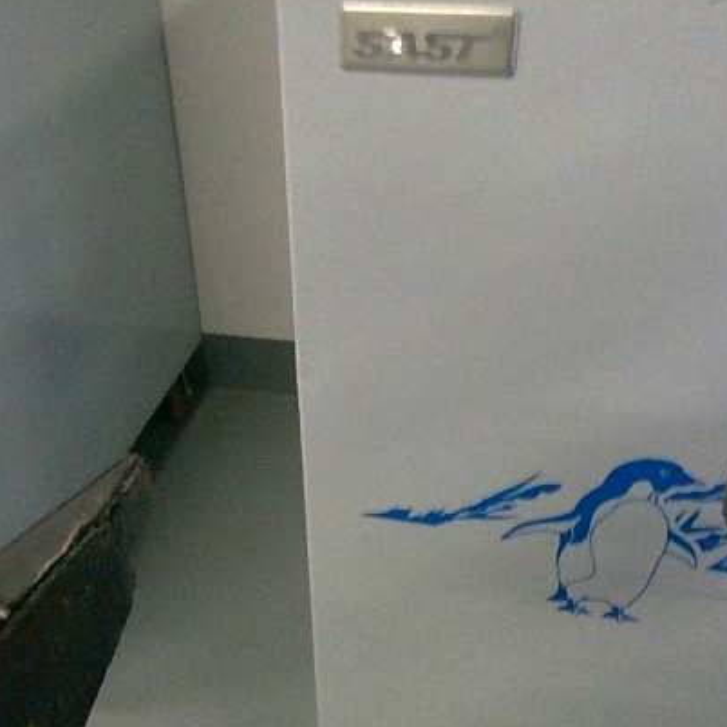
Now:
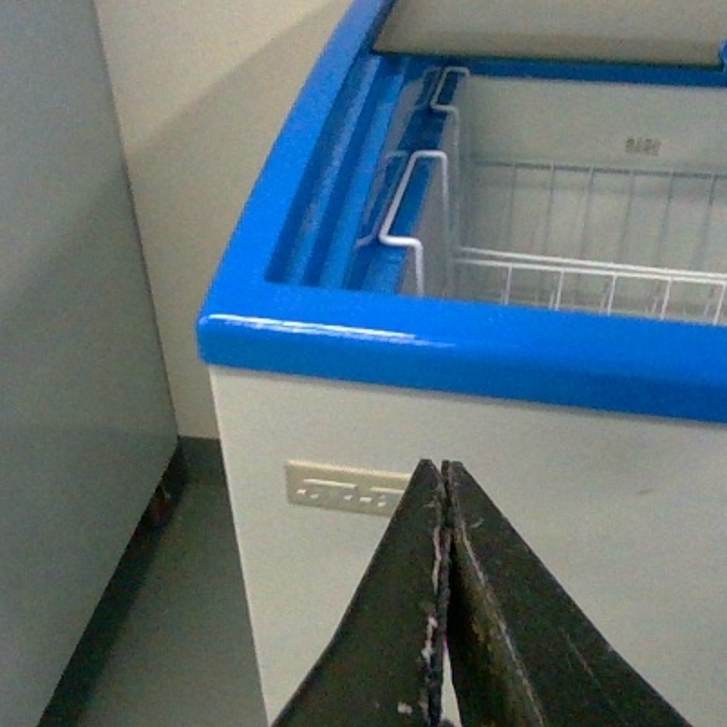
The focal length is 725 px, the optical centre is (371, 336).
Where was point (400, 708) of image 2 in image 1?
on the gripper
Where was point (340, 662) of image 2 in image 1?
on the gripper
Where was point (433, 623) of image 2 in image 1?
on the gripper
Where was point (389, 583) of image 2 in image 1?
on the gripper
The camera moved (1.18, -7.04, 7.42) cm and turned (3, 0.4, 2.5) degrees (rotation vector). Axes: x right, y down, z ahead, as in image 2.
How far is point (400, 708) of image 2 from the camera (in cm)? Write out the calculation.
In image 1: it moves with the camera, so can't triangulate
Depth by eye ~ 6.0 cm
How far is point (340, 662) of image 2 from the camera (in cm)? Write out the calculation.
In image 1: it moves with the camera, so can't triangulate
Depth by eye ~ 6.4 cm
